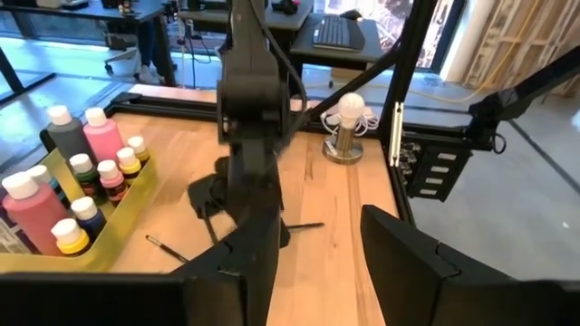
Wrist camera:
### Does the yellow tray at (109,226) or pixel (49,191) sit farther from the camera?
That's the yellow tray at (109,226).

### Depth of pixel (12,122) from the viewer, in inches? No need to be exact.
The camera is 85 inches from pixel (12,122).

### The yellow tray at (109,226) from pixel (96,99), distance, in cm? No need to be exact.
Roughly 262 centimeters.

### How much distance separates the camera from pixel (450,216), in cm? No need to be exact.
Depth: 176 centimeters.

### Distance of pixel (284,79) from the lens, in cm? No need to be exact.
It's 35 centimeters away.

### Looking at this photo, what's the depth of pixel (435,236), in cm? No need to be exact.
163 centimeters or so.

